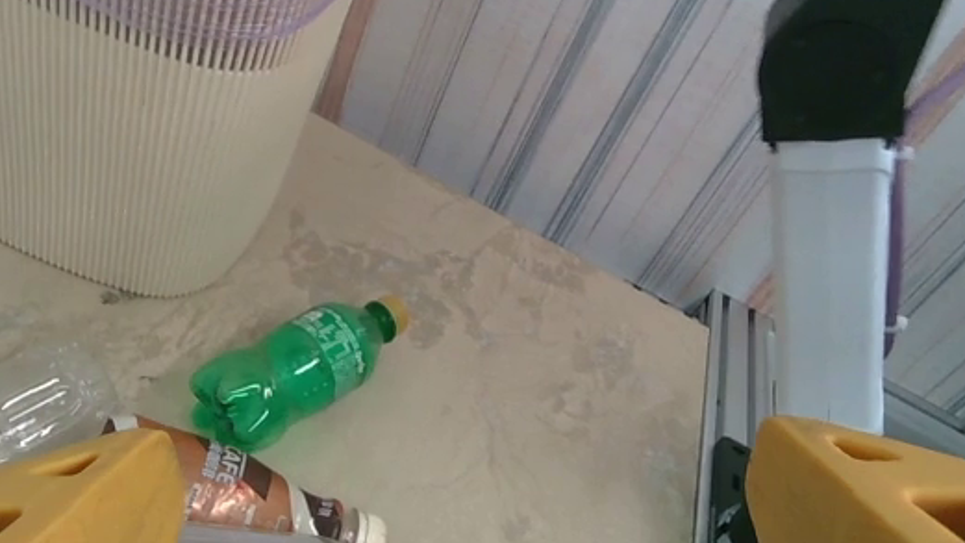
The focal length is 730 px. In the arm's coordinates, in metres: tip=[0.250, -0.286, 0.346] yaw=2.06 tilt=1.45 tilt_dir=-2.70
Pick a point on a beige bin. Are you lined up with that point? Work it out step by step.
Beige bin: pixel (139, 10)
Going straight down, the gripper lands: below the image
Gap right in the image ≈ -0.134 m
Gap up in the image ≈ 0.290 m
Image right, in the arm's axes = (cos(yaw), sin(yaw)) = (cos(2.06), sin(2.06)) = (-0.470, 0.883)
Image up, in the arm's axes = (-sin(yaw), cos(yaw)) = (-0.883, -0.470)
Move = gap right * image right + gap up * image up = -0.134 * (-0.470, 0.883) + 0.290 * (-0.883, -0.470) = (-0.193, -0.255) m
New position = tip + move = (0.250, -0.286) + (-0.193, -0.255) = (0.057, -0.541) m
Distance to move = sqrt((-0.193)^2 + (-0.255)^2) = 0.320 m
Lined up (within 0.02 m)? 0.320 >= 0.02, so no
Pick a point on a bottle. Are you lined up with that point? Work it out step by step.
Bottle: pixel (317, 356)
Going straight down, the gripper lands: below the image
Gap right in the image ≈ 0.004 m
Gap up in the image ≈ 0.255 m
Image right, in the arm's axes = (cos(yaw), sin(yaw)) = (cos(2.06), sin(2.06)) = (-0.470, 0.883)
Image up, in the arm's axes = (-sin(yaw), cos(yaw)) = (-0.883, -0.470)
Move = gap right * image right + gap up * image up = 0.004 * (-0.470, 0.883) + 0.255 * (-0.883, -0.470) = (-0.227, -0.116) m
New position = tip + move = (0.250, -0.286) + (-0.227, -0.116) = (0.023, -0.402) m
Distance to move = sqrt((-0.227)^2 + (-0.116)^2) = 0.255 m
Lined up (within 0.02 m)? 0.255 >= 0.02, so no
